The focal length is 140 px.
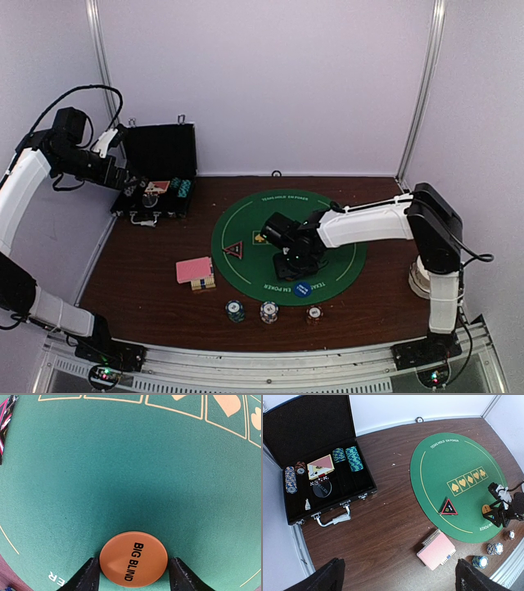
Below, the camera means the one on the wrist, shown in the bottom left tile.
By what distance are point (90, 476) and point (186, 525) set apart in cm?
7.2

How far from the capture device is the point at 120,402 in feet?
0.266

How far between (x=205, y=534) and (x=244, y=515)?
0.041 meters

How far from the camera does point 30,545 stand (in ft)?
0.306

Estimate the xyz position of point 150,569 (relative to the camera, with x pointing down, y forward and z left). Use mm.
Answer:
(54, 87, -13)

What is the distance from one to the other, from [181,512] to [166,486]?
0.78 inches

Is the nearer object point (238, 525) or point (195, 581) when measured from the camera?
point (195, 581)

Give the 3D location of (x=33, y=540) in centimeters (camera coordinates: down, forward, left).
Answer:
(4.1, 9.3, 8.5)

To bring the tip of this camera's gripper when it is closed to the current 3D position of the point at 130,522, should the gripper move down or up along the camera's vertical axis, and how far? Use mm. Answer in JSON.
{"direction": "up", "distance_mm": 35}

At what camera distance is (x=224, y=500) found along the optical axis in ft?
0.286

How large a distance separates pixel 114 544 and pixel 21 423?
0.414 ft

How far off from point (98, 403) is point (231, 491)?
0.116 m

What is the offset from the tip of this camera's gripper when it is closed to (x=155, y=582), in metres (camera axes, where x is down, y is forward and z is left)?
(0.018, 0.002, -0.017)

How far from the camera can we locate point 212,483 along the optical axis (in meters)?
0.086

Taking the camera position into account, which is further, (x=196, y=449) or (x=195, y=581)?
(x=196, y=449)

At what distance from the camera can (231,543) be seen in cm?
9.1

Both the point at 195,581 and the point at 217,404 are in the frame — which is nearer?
the point at 195,581

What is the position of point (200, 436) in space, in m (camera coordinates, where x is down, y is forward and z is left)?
(-0.038, 0.083, -0.047)

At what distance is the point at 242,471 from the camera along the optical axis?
0.085 metres

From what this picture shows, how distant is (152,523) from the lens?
0.089 metres

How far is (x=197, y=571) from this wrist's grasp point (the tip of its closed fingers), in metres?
0.053

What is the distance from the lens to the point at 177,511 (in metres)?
0.088

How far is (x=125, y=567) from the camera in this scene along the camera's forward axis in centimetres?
8.7

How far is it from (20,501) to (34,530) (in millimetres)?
27

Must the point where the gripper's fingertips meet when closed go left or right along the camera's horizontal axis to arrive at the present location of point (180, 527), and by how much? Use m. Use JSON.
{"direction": "right", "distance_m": 0.031}
